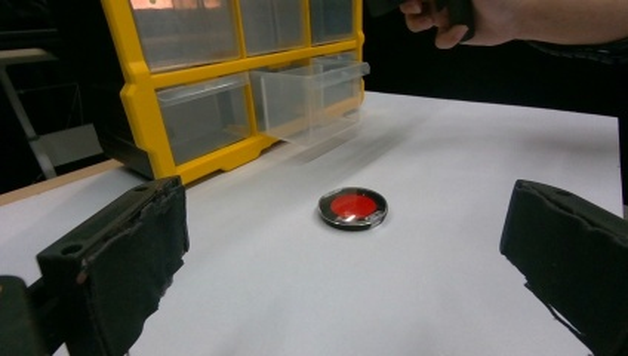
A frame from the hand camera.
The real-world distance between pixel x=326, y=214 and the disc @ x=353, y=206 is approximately 2.6 centimeters.
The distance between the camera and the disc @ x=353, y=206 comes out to 28.5 centimeters.
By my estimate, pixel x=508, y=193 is 30.6 centimeters from the camera.
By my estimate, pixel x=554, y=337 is 17.3 centimeters from the camera.
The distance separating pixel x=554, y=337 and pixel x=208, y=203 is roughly 28.5 centimeters.
